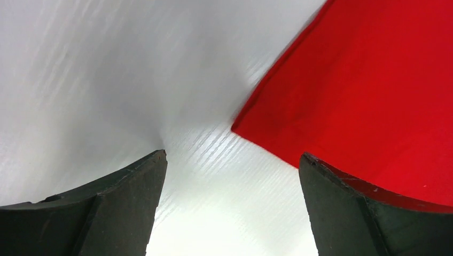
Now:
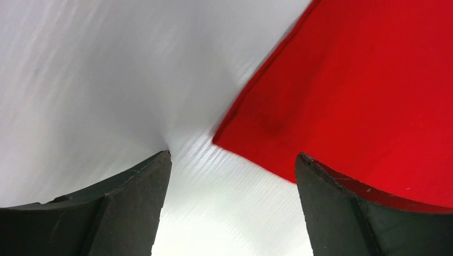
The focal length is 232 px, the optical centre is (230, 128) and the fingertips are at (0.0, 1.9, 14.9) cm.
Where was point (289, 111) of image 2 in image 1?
[305, 103]
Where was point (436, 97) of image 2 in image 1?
out of view
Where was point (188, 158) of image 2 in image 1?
[205, 146]
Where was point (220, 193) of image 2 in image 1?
[235, 183]
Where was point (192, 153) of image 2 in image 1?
[210, 141]
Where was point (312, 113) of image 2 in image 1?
[328, 107]
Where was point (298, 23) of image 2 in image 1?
[314, 21]
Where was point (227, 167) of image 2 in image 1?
[244, 156]
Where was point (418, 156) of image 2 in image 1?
[434, 154]
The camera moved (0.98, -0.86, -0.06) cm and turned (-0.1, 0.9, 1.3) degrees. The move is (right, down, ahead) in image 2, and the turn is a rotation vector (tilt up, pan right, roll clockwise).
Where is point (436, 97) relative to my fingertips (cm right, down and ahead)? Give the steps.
Match in image 1: out of view, so can't triangulate
Depth: about 19.7 cm
Right of the camera: about 17.8 cm
Down from the camera: about -2.6 cm
Offset = (right, down, depth) - fingertips = (17.8, -2.6, 19.7) - (0.0, 1.9, 14.9) = (17.8, -4.5, 4.8) cm
Between the fingers? no
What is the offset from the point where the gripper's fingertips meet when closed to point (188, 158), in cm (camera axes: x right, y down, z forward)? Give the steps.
Match in image 1: (205, 146)
Lens distortion: small
Corrected for the turn = (205, 146) rotated by (0.1, -0.9, -1.3) degrees = (202, 146)
Parallax in x = 202 - 188 = 14 px
Pixels from centre = 202 - 230 = -28 px
Depth = (focal length * move right - pixels from centre * move ahead) / parallax = (232 * 0.98 - (-28) * (-0.06)) / 14 = (227.36 - 1.68) / 14 = 225.68 / 14 = 16.1 cm
Right of the camera = (x - centre x) * depth / focal length = (188 - 230) * 16.1 / 232 = -2.9 cm
Down from the camera = (y - centre y) * depth / focal length = (158 - 128) * 16.1 / 232 = 2.1 cm
Offset = (right, down, depth) - fingertips = (-2.9, 2.1, 16.1) - (0.0, 1.9, 14.9) = (-2.9, 0.2, 1.2) cm
Between the fingers? maybe
